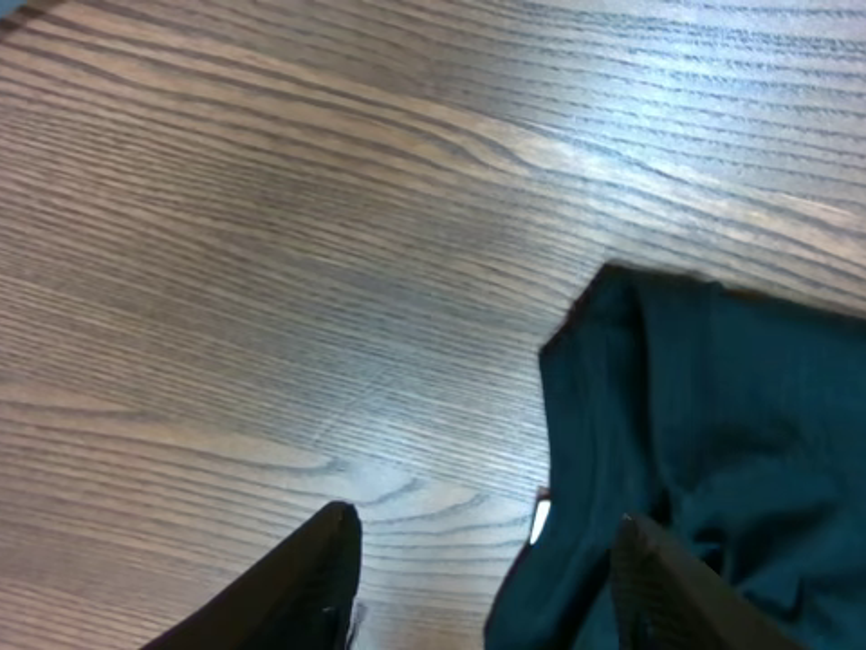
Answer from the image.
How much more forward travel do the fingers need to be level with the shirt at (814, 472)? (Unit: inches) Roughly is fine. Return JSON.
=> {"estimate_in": 5}
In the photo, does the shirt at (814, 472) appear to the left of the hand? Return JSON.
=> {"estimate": false}
